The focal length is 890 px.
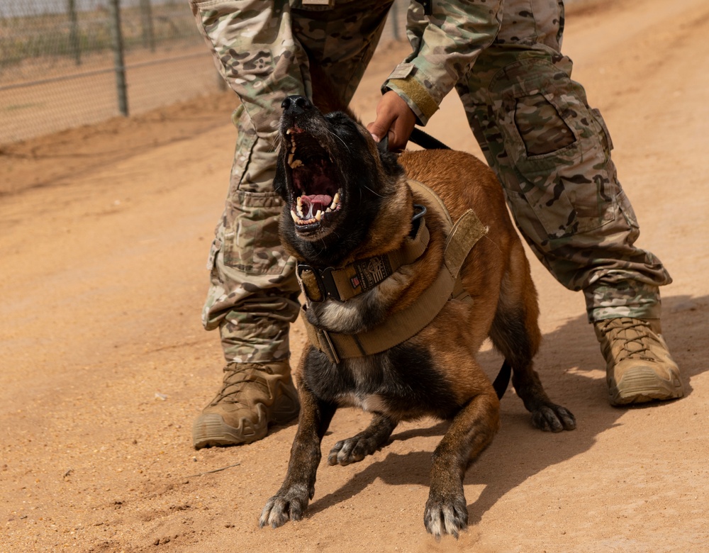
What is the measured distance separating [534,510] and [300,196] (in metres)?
1.29

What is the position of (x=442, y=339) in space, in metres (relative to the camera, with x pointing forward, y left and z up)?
(3.17, -0.31, -0.22)

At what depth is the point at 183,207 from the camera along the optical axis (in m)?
8.46

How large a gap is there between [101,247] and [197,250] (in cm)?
92

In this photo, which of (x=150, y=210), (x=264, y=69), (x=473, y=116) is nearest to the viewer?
(x=264, y=69)

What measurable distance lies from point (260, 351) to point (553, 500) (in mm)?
1626

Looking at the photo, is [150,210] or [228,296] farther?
[150,210]

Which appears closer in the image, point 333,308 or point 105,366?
point 333,308

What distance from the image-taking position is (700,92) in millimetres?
11180

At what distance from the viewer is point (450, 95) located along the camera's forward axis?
537 inches

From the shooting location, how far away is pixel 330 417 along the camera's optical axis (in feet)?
11.1

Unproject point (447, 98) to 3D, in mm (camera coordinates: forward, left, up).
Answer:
(13367, -1394, 2666)

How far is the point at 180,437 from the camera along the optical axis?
3.96 meters

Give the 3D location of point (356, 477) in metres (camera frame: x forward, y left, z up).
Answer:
(3.42, -0.01, -0.77)

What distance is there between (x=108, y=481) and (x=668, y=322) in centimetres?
284

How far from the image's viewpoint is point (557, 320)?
503 cm

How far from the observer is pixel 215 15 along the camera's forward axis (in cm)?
351

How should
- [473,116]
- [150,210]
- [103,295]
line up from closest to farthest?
[473,116], [103,295], [150,210]

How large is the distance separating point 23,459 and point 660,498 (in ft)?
8.39

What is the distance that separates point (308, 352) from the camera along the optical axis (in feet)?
11.2

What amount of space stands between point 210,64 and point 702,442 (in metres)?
15.3

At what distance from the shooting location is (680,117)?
9.91 m

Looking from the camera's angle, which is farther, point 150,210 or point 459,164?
point 150,210
